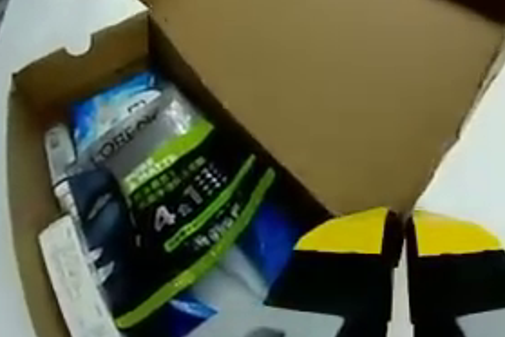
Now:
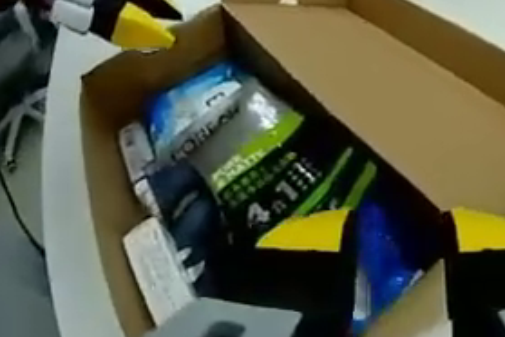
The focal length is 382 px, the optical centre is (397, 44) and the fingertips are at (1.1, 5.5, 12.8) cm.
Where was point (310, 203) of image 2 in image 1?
[213, 208]
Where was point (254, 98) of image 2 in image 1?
[171, 106]
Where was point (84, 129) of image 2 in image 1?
[10, 126]
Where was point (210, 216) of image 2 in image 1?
[121, 218]
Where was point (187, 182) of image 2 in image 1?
[103, 184]
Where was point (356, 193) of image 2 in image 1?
[255, 198]
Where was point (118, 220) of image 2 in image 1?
[37, 219]
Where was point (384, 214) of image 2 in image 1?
[281, 217]
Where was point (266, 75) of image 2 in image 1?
[184, 83]
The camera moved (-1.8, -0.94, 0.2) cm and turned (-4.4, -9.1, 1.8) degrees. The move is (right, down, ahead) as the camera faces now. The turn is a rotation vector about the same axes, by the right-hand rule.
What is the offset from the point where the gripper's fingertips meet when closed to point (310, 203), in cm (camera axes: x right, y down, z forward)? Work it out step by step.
Match in image 1: (213, 208)
Lens distortion: too large to triangulate
Depth by eye ≈ 18.0 cm
Right of the camera ≈ -4.5 cm
Down from the camera ≈ 8.2 cm
Offset = (right, down, depth) - fingertips = (-4.5, 8.2, 18.0) - (1.1, 5.5, 12.8) = (-5.6, 2.7, 5.2) cm
Between the fingers? no
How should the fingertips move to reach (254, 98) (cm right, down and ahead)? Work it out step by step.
Match in image 1: (171, 106)
Lens distortion: too large to triangulate
Depth by eye ≈ 26.2 cm
Right of the camera ≈ -10.4 cm
Down from the camera ≈ 4.0 cm
Offset = (right, down, depth) - fingertips = (-10.4, 4.0, 26.2) - (1.1, 5.5, 12.8) = (-11.5, -1.5, 13.4) cm
Between the fingers? no
